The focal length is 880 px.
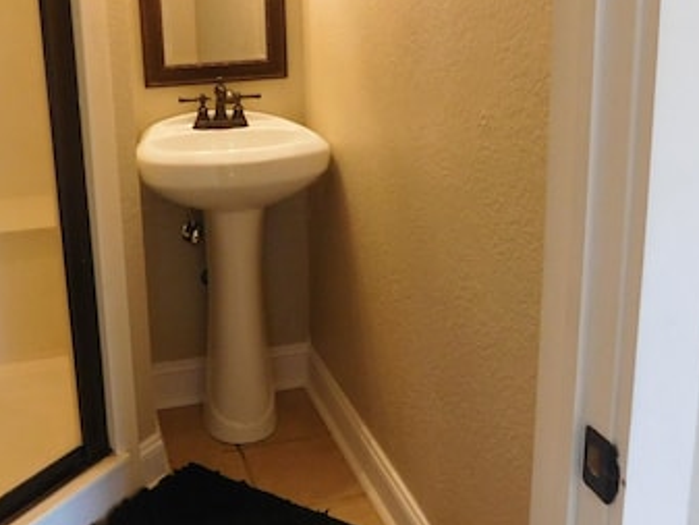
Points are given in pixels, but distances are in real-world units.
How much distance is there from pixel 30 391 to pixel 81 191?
801 mm

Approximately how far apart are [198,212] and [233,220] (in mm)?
207

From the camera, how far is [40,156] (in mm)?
2671

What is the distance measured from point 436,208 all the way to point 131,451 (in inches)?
41.7

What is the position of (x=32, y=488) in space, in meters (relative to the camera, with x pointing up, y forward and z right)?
(-0.52, 2.05, -0.74)

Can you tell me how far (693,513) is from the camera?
74cm

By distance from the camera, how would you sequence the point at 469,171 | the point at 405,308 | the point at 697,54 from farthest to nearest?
the point at 405,308
the point at 469,171
the point at 697,54

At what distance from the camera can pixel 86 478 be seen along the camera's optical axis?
213 centimetres

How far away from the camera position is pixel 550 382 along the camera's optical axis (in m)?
0.75

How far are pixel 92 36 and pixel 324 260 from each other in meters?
0.99

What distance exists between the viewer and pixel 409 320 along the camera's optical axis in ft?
6.32

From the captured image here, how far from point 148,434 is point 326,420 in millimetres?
575

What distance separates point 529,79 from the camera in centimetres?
128

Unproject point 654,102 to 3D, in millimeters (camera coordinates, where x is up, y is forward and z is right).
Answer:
(108, 597, 205)

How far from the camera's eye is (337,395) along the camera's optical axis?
2.56m

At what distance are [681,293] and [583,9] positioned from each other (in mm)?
214

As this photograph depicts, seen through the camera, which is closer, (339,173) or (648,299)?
(648,299)

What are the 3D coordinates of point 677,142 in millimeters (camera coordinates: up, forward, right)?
(83, 608, 223)

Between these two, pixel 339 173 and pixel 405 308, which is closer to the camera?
pixel 405 308

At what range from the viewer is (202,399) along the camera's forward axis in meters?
2.76

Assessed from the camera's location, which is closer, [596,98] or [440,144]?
[596,98]

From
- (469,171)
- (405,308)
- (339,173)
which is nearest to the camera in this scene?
(469,171)

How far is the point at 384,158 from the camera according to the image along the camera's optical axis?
6.44 feet
